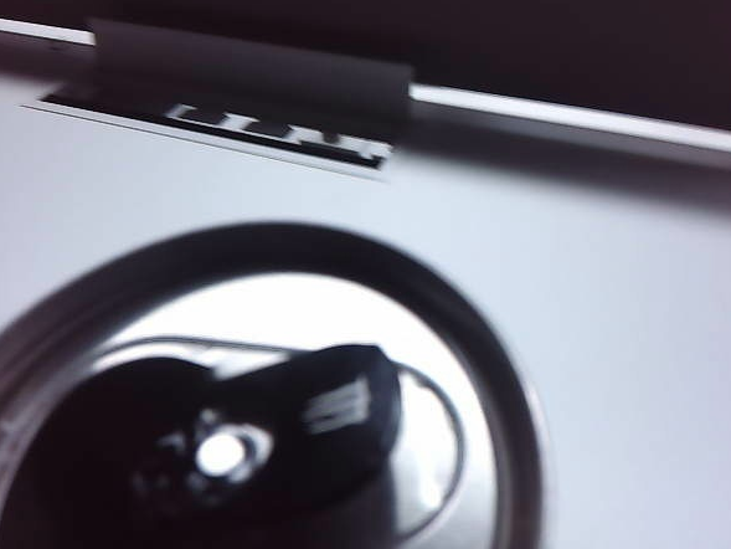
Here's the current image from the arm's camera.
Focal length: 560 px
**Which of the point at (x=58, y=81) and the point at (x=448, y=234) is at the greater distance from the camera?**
the point at (x=58, y=81)

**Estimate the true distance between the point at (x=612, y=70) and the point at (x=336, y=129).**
244mm

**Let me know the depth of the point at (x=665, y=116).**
481mm

